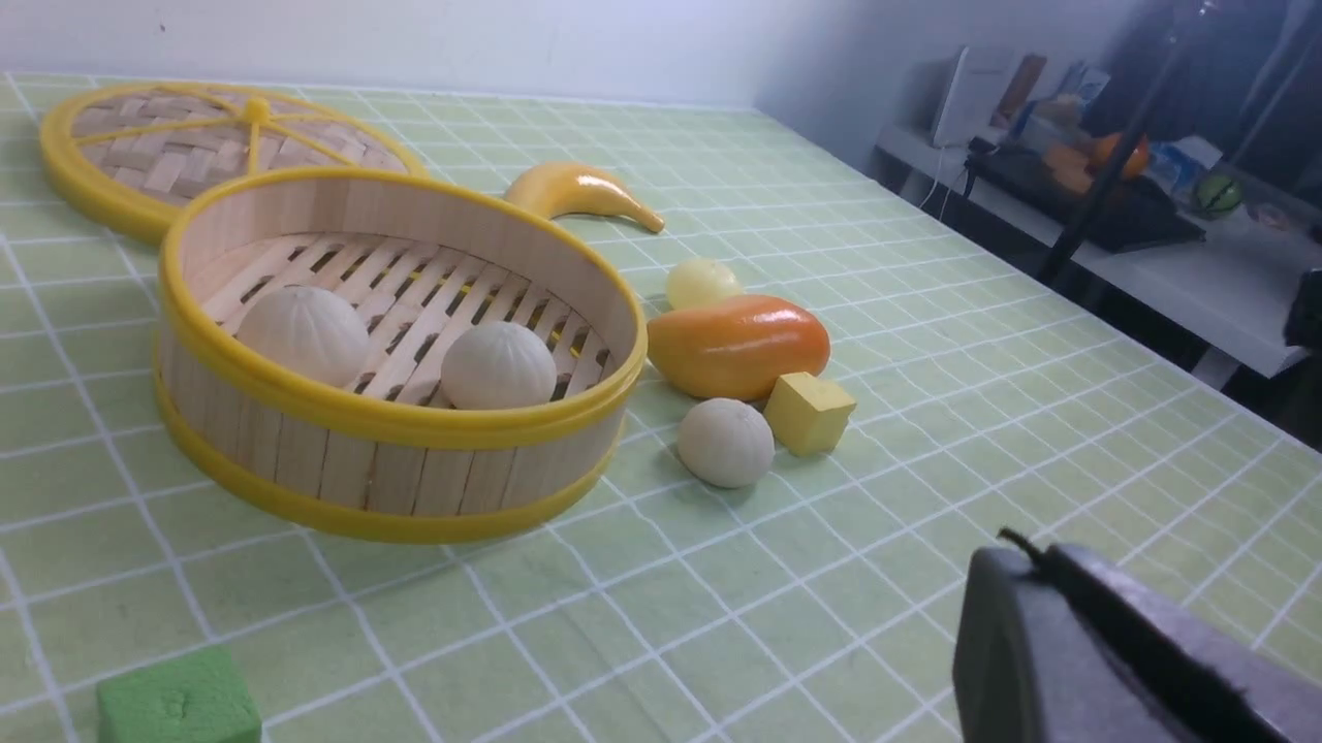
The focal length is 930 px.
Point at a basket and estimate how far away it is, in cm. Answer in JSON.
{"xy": [378, 465], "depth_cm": 36.5}
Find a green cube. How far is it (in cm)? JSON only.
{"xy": [177, 703], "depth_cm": 26.8}
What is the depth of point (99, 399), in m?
0.400
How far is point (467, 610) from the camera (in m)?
0.369
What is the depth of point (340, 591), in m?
0.358
